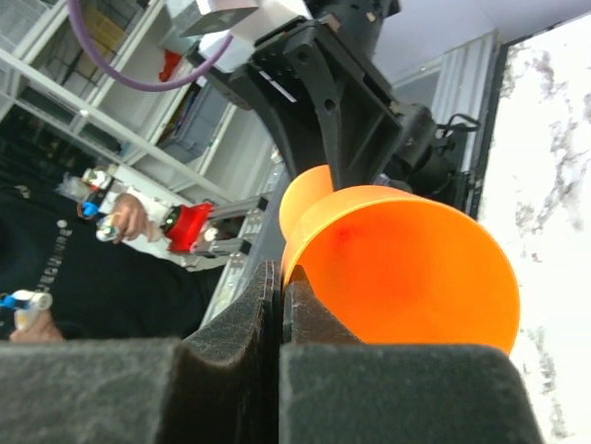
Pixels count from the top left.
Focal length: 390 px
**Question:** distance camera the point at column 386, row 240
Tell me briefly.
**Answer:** Depth: 19.0cm.

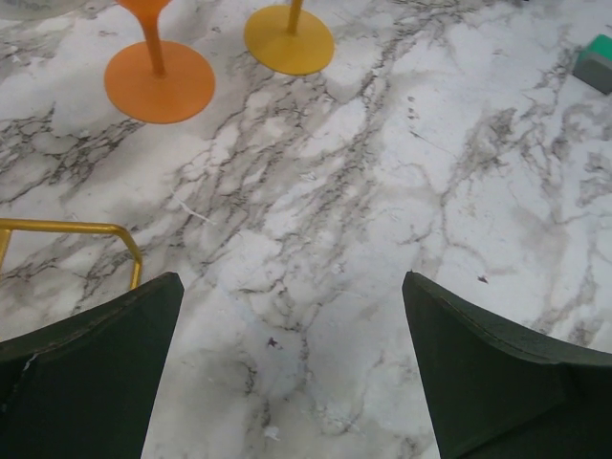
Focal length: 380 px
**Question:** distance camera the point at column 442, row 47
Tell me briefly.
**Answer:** Depth: 34.3cm.

